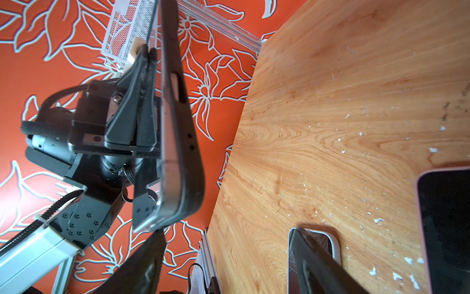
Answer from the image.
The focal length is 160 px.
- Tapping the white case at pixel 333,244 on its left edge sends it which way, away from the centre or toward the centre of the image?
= away from the centre
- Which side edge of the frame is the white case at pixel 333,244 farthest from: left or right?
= left
